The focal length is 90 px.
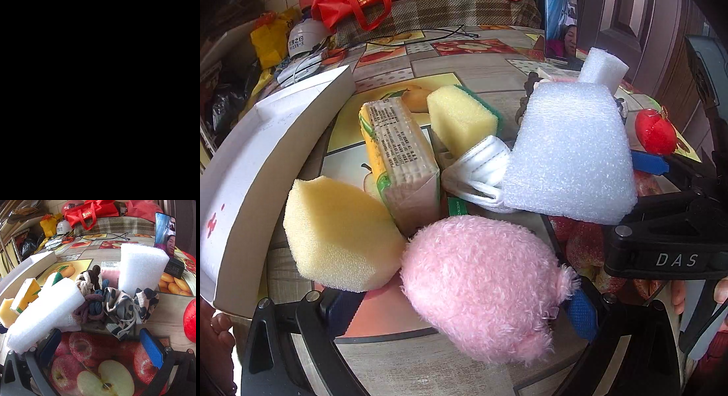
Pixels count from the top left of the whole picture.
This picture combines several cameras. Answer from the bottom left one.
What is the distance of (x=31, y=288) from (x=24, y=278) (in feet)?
0.396

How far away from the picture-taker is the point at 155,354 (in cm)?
6.1

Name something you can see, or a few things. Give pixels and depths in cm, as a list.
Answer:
- cow-print cloth pouch [125,305]: 8.3 cm

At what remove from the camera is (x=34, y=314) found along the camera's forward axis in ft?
0.242

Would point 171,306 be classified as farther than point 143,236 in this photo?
No

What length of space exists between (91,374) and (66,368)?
0.034 m

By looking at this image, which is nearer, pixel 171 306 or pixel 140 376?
pixel 140 376

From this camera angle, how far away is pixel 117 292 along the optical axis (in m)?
0.085

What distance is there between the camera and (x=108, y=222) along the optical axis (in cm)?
50.1

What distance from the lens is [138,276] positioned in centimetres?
8.8

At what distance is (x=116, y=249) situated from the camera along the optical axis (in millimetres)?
286

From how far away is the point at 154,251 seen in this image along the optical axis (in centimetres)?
6.8

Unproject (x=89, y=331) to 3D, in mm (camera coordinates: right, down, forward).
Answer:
(-11, 44, 120)

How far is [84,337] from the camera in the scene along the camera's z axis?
4.48 inches

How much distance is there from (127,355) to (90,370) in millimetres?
48

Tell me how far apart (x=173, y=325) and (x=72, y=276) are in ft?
0.740

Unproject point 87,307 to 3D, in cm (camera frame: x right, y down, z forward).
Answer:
(-1.1, 1.1, 9.8)

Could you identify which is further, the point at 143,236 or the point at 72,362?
the point at 143,236
